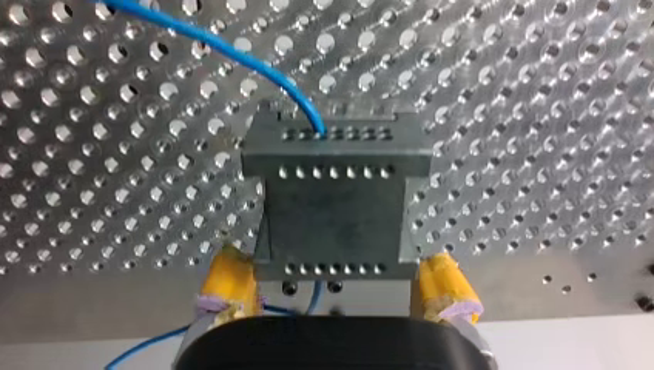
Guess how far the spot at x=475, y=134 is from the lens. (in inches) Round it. 10 inches, roughly.
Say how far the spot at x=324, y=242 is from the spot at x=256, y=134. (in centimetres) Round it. Estimated: 3 centimetres.
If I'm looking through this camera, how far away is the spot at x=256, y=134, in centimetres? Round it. About 11 centimetres.
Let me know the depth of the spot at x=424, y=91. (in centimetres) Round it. About 24 centimetres from the camera.
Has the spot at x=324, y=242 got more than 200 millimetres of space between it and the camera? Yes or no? no
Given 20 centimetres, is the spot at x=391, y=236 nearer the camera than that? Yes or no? yes
